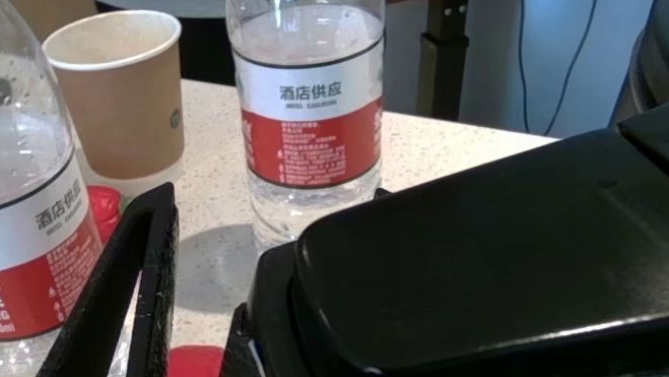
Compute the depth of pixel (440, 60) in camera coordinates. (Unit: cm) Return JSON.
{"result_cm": 131.1}
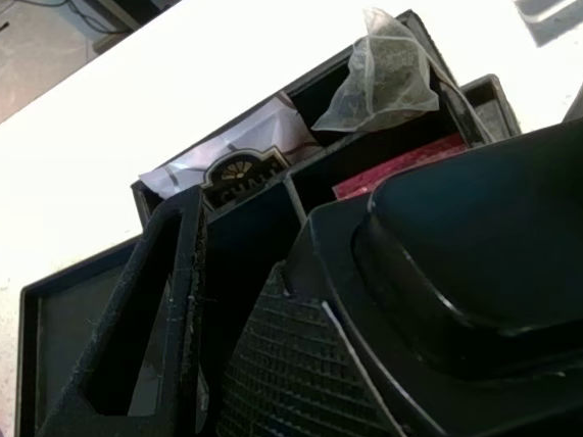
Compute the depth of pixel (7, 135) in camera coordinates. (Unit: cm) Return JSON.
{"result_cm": 62.7}
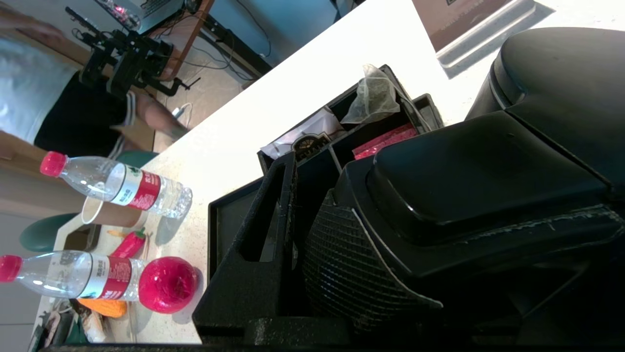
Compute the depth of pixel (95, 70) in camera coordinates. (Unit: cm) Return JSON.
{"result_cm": 113.6}
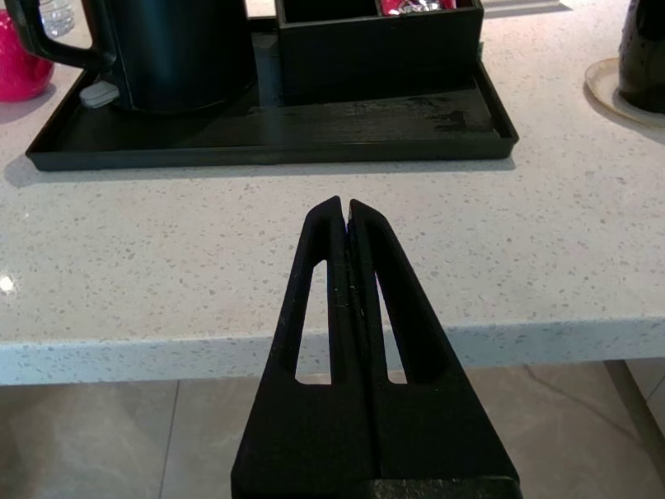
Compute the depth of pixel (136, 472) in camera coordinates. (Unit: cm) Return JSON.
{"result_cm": 115.2}
